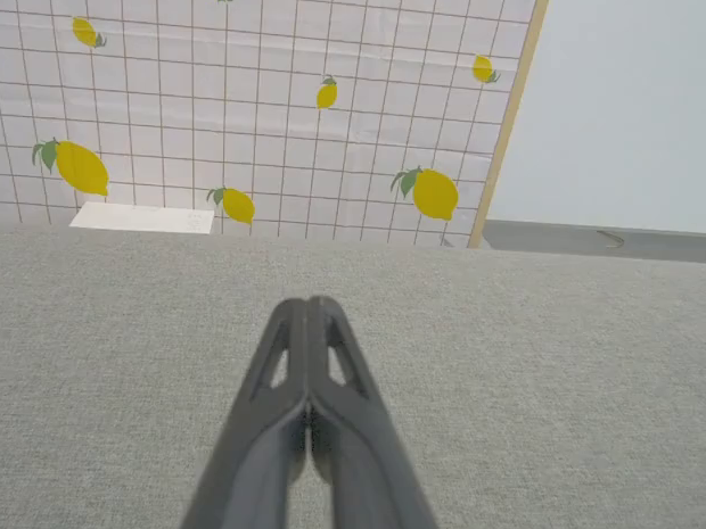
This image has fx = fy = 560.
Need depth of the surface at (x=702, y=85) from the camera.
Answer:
112.9 centimeters
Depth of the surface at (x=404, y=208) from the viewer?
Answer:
98.5 centimeters
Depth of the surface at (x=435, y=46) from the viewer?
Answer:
85.3 centimeters
